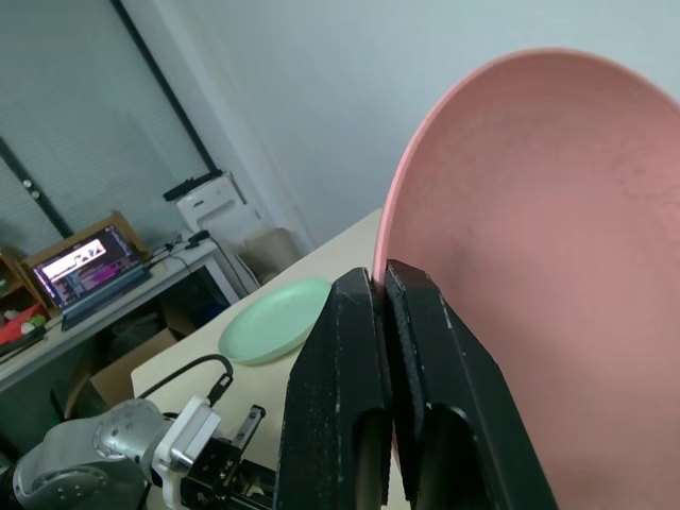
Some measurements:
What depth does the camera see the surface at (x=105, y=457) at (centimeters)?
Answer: Maybe 32.4 cm.
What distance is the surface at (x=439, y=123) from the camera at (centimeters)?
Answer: Depth: 11.3 cm.
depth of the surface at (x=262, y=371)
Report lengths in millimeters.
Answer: Somewhere near 568 mm.
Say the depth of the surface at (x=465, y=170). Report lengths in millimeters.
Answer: It's about 127 mm away.
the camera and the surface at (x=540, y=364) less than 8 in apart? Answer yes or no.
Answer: Yes
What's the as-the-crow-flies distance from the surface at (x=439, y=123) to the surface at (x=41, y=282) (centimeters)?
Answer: About 164.4 cm, straight-line.
